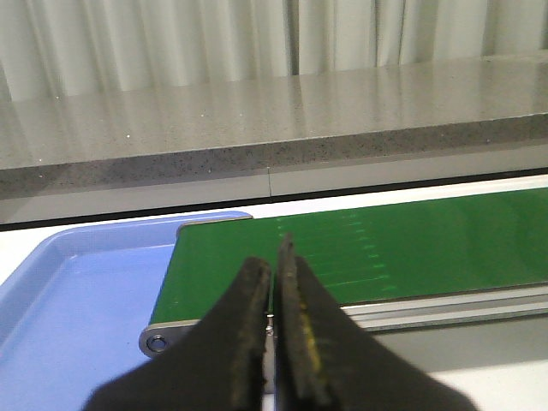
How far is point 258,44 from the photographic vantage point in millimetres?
1109

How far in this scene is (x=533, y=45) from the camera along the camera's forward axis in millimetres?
1160

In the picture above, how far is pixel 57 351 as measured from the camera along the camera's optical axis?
1.245 ft

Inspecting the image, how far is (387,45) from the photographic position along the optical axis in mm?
1106

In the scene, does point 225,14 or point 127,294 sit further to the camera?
point 225,14

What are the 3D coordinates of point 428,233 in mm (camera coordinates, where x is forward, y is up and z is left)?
(380, -42, -139)

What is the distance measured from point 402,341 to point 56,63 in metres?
1.112

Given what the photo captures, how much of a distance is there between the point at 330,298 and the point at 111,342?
355 millimetres

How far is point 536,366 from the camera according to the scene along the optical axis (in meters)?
0.323

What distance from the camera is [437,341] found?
1.162 ft

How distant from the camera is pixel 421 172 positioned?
0.631m

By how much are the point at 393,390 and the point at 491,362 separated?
328 millimetres

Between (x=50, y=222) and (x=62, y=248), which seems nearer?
(x=62, y=248)

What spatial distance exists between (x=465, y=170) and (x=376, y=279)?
0.381m

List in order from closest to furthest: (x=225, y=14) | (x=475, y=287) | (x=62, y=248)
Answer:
(x=475, y=287) → (x=62, y=248) → (x=225, y=14)

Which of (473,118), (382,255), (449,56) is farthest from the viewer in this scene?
(449,56)

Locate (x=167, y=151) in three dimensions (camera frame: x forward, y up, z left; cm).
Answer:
(60.4, 5.1, 15.4)

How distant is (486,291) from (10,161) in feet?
2.110

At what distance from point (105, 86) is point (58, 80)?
121 millimetres

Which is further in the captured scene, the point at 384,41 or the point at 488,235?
the point at 384,41

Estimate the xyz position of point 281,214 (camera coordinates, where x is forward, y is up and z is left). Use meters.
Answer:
(0.601, -0.040, -0.009)

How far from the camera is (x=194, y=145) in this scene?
619 millimetres

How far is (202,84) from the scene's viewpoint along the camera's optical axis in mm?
1141
